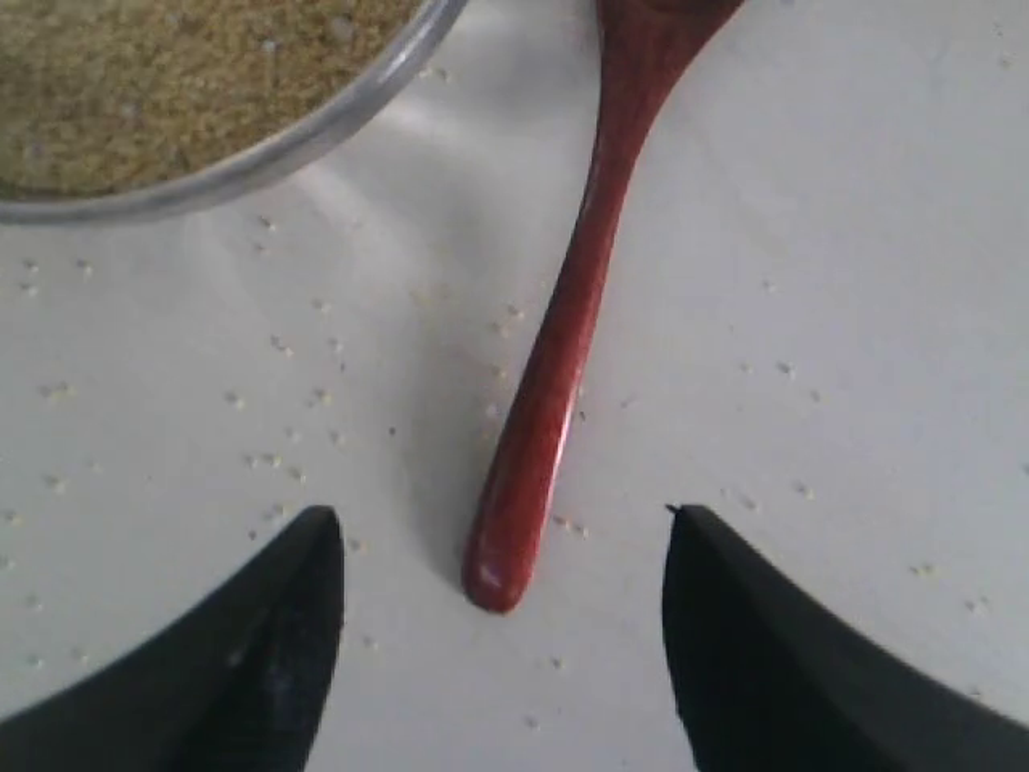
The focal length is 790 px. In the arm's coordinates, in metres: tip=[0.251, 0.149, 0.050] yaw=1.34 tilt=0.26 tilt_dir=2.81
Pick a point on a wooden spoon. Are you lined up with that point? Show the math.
Wooden spoon: at (566, 322)
Going straight down, the gripper lands at: (497, 471)
Gap right in the image ≈ 0.016 m
Gap up in the image ≈ 0.033 m
Image right, in the arm's axes = (cos(yaw), sin(yaw)) = (cos(1.34), sin(1.34)) = (0.229, 0.973)
Image up, in the arm's axes = (-sin(yaw), cos(yaw)) = (-0.973, 0.229)
Move = gap right * image right + gap up * image up = 0.016 * (0.229, 0.973) + 0.033 * (-0.973, 0.229) = (-0.028, 0.023) m
New position = tip + move = (0.251, 0.149) + (-0.028, 0.023) = (0.223, 0.172) m
Length of the move = sqrt((-0.028)^2 + 0.023^2) = 0.036 m
Lined up (within 0.02 m)? 0.036 >= 0.02, so no
